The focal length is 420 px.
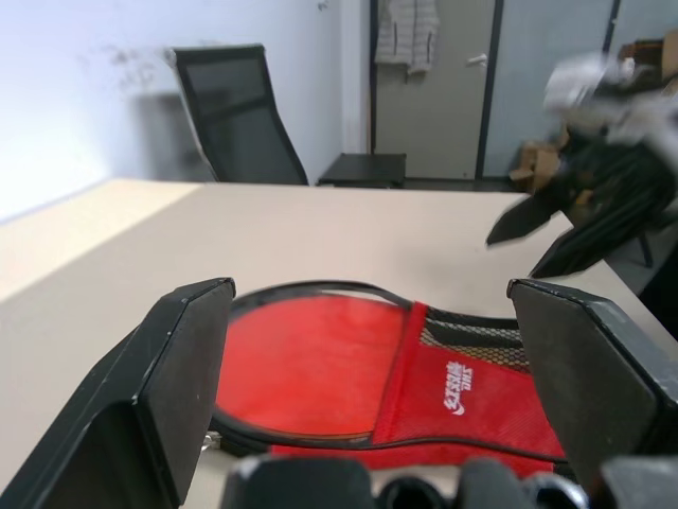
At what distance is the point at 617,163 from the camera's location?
24.2cm

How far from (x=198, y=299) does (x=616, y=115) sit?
255 mm

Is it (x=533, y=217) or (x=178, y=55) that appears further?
(x=178, y=55)

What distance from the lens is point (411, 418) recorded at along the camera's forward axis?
0.862ft

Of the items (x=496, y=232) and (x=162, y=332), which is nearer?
(x=162, y=332)

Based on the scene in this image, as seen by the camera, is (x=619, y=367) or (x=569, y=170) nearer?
(x=619, y=367)

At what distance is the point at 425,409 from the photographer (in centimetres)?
26.8

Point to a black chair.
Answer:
(237,111)

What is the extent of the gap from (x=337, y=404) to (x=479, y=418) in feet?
0.29

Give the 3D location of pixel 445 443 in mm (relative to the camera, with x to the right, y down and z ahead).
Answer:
(59, 107, 237)

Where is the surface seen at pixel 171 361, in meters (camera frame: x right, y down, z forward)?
(-0.027, 0.017, 0.066)

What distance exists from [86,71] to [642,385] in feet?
3.37

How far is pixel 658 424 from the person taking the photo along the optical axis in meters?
0.06

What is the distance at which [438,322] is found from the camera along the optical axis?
351 mm

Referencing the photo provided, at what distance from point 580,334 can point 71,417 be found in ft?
0.27

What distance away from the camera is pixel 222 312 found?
95mm

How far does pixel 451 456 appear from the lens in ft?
0.77

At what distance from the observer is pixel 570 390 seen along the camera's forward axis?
7.8 centimetres
